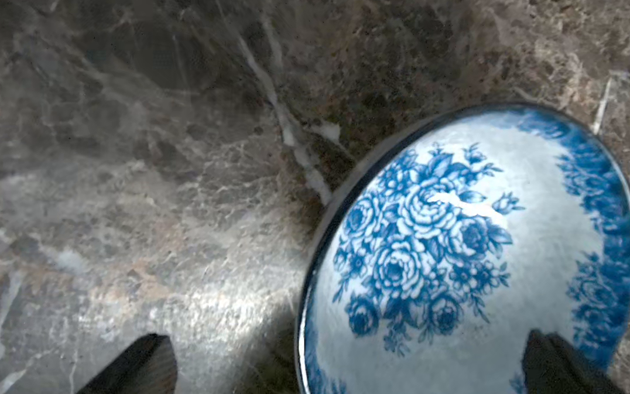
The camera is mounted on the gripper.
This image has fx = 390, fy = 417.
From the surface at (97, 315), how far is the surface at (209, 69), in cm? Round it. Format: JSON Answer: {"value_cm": 9}
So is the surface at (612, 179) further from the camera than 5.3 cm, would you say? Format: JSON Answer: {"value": true}
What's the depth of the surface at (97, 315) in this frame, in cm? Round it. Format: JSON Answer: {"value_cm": 16}
